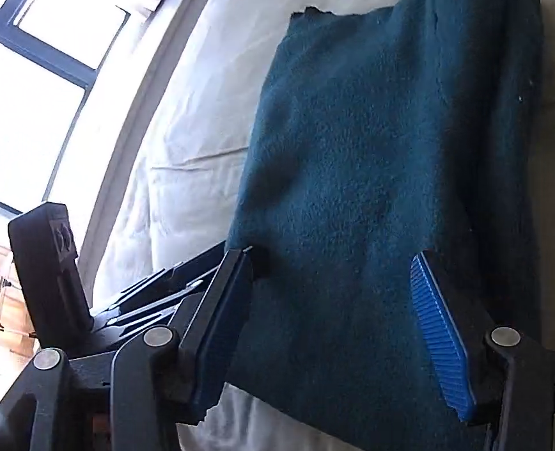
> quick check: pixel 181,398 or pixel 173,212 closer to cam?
Pixel 181,398.
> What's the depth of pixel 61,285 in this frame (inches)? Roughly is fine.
Roughly 8 inches.
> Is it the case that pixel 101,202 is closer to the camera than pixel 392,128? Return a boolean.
False
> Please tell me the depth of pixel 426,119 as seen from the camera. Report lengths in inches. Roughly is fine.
Roughly 6 inches.
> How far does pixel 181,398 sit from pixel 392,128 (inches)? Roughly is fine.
Roughly 6 inches.
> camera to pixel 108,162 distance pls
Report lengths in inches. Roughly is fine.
Roughly 54 inches.
